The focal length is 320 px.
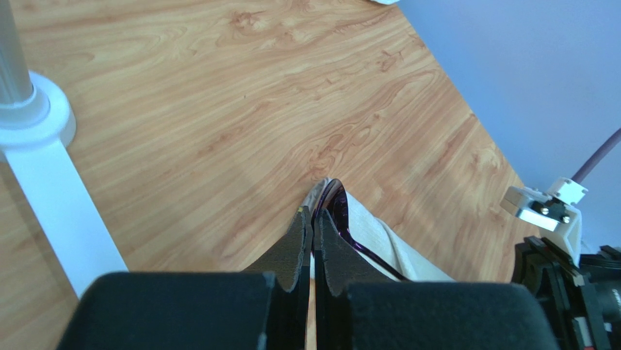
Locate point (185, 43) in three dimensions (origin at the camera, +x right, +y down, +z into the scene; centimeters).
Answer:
(-12.9, -13.4, 31.1)

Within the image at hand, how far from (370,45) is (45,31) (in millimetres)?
402

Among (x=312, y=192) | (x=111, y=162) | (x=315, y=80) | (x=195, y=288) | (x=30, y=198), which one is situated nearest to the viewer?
(x=195, y=288)

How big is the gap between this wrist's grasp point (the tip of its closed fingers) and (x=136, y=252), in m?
0.153

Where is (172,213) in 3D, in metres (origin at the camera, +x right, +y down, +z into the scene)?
(-0.113, 0.028, 0.248)

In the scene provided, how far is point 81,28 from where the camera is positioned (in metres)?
0.260

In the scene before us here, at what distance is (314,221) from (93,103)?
0.734ft

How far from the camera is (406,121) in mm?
472

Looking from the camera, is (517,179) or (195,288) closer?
(195,288)

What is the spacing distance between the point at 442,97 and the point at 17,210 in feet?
1.898

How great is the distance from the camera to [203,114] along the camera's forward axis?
0.294 m

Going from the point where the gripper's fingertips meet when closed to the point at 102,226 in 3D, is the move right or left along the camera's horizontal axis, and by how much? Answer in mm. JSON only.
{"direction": "left", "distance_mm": 138}

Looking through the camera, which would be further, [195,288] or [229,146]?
[229,146]

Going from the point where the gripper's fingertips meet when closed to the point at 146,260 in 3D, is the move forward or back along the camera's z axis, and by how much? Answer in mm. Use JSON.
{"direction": "forward", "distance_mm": 78}

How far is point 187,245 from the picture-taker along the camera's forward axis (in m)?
0.246

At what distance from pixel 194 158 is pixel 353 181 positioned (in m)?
0.179

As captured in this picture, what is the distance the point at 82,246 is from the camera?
193 millimetres

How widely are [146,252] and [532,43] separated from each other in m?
0.657

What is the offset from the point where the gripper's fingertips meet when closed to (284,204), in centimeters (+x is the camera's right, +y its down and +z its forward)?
(-2.9, 0.7, 15.8)

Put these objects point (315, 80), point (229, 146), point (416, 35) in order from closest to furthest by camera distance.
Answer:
point (229, 146) < point (315, 80) < point (416, 35)

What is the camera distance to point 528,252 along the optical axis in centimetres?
30.5

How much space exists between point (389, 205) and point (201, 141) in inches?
9.06

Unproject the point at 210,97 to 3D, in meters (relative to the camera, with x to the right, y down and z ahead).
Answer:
(-0.101, -0.078, 0.305)

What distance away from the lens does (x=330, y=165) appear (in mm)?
358

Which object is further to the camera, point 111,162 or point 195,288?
point 111,162

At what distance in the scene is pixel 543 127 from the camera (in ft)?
1.940

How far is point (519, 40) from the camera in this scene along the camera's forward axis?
0.547m
